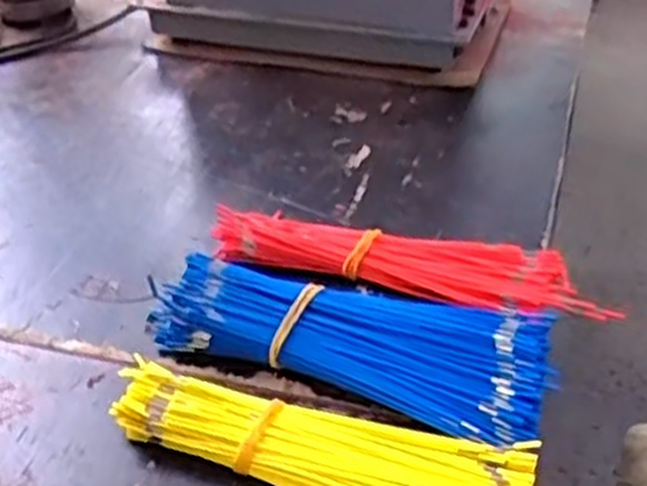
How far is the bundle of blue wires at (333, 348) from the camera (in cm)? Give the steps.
Edges: (149, 314), (550, 384)
True size ≈ 25.2 cm
Size in pixels = sqrt((550 - 149)^2 + (384 - 314)^2) = 407 px
Focal length ≈ 870 px
Distance from the camera = focal length * true size / size in pixels = 870 * 25.2 / 407 = 53.9 cm
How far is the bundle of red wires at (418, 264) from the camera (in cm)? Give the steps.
Edges: (223, 259), (620, 311)
True size ≈ 28.0 cm
Size in pixels = sqrt((620 - 223)^2 + (311 - 259)^2) = 400 px
Distance from the camera = focal length * true size / size in pixels = 870 * 28.0 / 400 = 60.9 cm
